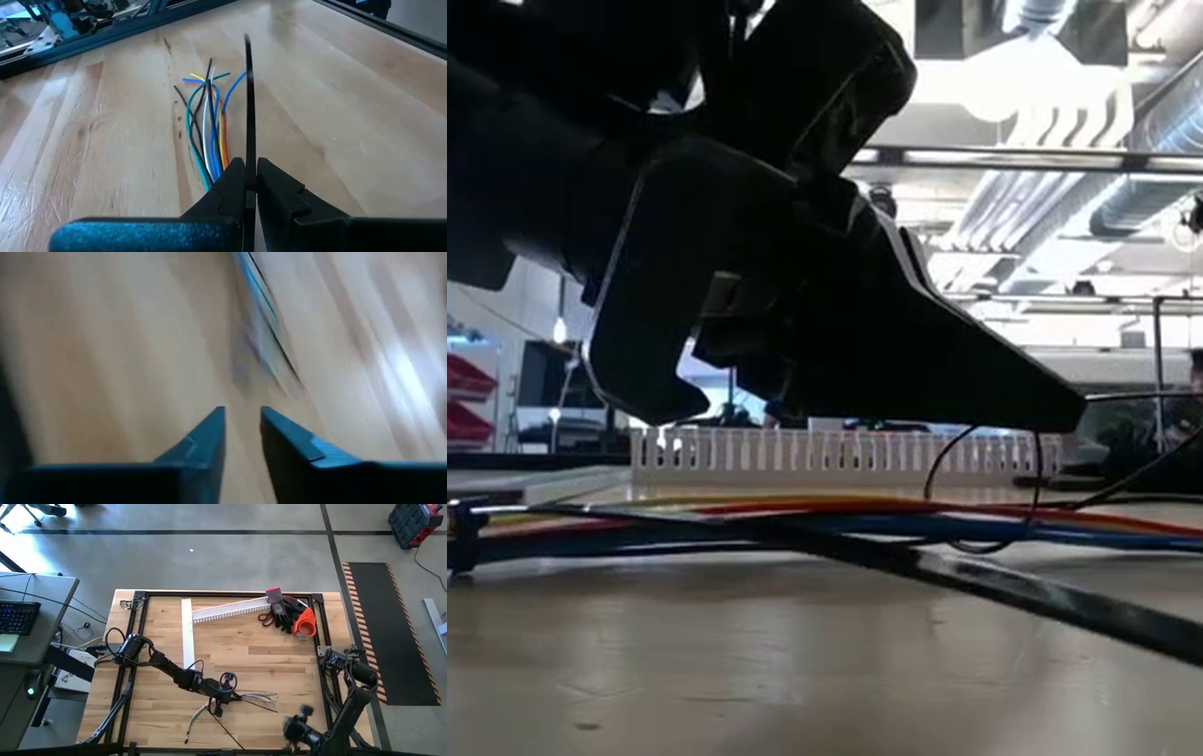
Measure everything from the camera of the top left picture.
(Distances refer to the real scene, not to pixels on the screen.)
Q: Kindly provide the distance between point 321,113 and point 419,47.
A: The distance separating point 321,113 and point 419,47 is roughly 12.4 centimetres.
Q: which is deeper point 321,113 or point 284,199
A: Of point 321,113 and point 284,199, the one farther from the camera is point 321,113.
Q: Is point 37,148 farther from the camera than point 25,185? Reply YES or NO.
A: YES.
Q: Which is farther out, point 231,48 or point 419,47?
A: Between point 231,48 and point 419,47, the one lying at greater depth is point 231,48.
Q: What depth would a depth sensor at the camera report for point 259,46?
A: In camera coordinates, point 259,46 has a depth of 28.1 centimetres.
